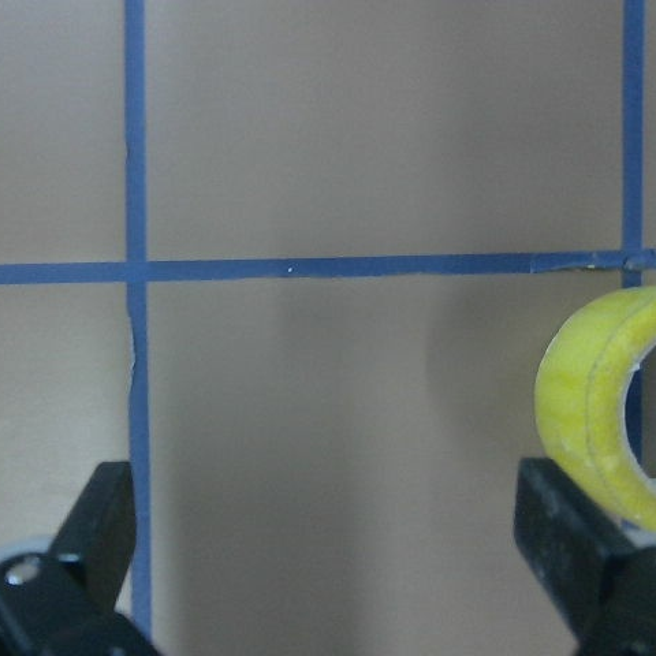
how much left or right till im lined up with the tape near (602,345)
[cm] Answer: right 12.4 cm
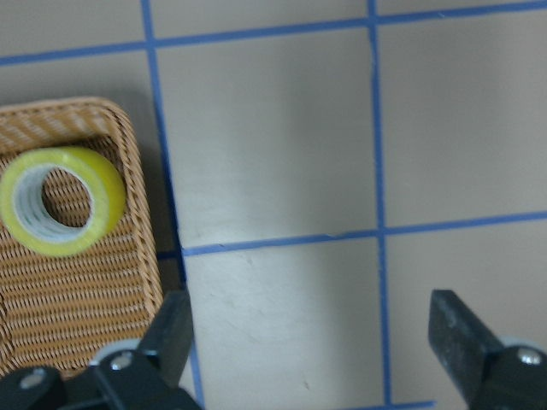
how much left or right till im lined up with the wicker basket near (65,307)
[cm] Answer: left 27.1 cm
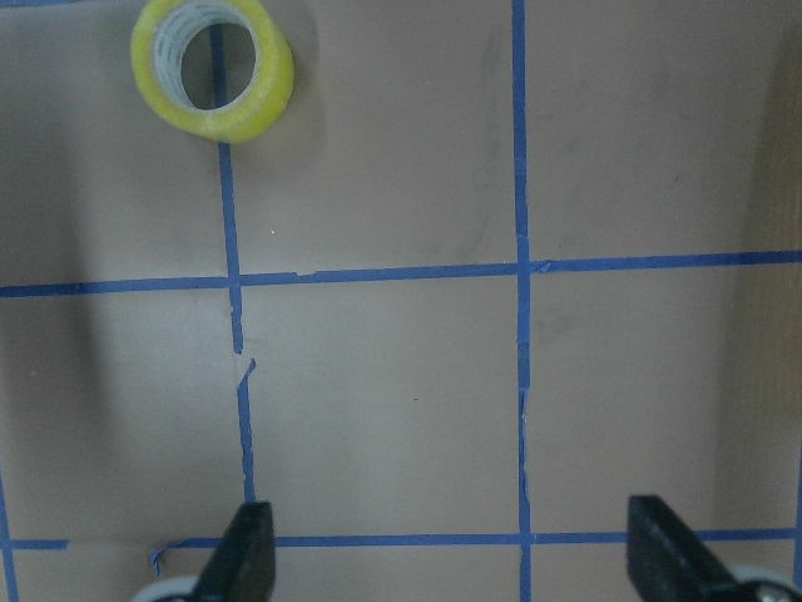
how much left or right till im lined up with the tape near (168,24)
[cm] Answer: left 18.9 cm
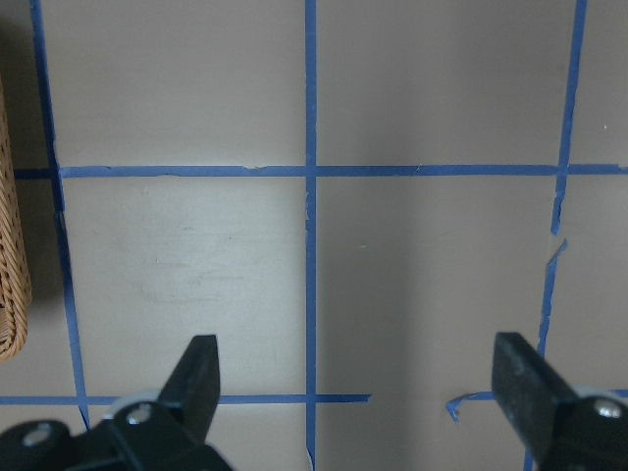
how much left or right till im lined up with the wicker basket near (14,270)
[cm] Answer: left 27.2 cm
